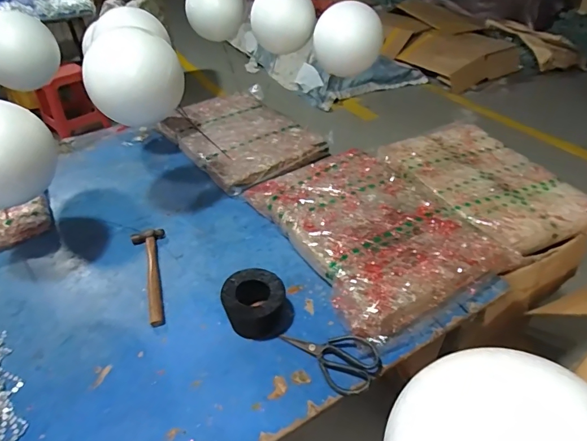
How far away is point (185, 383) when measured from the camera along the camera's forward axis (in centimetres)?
72.4

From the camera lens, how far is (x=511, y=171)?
47.41 inches

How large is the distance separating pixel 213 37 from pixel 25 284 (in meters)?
1.09

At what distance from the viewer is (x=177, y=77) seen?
884 millimetres

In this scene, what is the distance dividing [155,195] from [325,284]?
0.63 m

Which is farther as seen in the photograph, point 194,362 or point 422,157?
point 422,157

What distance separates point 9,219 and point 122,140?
1.678 ft

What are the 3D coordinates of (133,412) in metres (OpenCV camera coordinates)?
(-0.265, 0.316, 0.679)

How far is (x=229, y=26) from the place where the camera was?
1.58m

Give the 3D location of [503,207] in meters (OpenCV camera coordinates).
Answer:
(0.535, -0.032, 1.067)

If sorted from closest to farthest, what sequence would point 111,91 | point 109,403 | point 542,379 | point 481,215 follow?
point 542,379, point 109,403, point 111,91, point 481,215

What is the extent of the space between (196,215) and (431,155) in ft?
2.38

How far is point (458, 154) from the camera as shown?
128.6 cm

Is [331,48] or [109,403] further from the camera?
[331,48]

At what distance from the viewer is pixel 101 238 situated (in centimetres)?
103.7

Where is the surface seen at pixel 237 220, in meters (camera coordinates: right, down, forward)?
(-0.147, 0.001, 1.073)

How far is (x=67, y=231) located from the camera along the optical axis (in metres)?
1.06

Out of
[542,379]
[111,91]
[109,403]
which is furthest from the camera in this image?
[111,91]

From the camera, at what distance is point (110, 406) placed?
0.69 m

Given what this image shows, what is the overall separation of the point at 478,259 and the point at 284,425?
19.64 inches

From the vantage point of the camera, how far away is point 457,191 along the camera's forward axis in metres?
1.13

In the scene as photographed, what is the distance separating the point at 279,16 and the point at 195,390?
1.12m

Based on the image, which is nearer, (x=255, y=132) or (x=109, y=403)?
(x=109, y=403)
